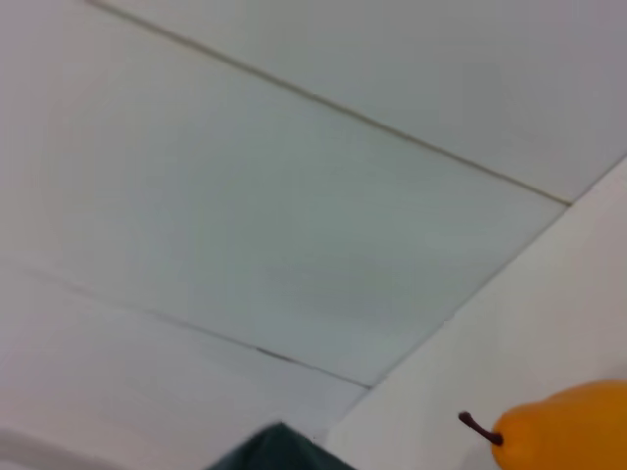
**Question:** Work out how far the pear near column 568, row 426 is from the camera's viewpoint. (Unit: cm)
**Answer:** Around 25.8 cm.

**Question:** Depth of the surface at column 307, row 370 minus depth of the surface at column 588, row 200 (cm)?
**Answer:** Around 23.9 cm, I think.

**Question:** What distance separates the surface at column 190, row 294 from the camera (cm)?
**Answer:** Its depth is about 58.8 cm.

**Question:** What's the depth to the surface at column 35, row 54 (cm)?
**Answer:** Estimated at 40.3 cm.

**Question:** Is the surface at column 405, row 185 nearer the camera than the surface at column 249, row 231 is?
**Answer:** yes

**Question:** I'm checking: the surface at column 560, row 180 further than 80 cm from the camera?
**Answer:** no

